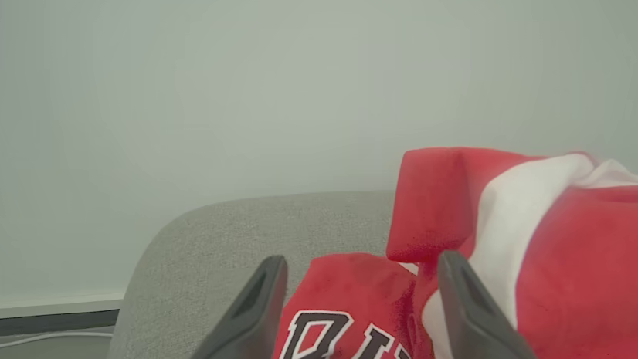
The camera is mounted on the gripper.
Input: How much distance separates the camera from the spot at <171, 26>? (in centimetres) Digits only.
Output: 46.0
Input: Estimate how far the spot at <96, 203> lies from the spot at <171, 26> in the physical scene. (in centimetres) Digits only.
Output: 27.6
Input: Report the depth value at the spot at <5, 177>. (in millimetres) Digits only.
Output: 523
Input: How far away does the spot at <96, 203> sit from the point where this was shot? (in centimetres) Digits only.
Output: 56.6
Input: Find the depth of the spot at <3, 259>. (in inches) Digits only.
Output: 23.3
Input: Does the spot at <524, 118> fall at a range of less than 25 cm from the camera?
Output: No.
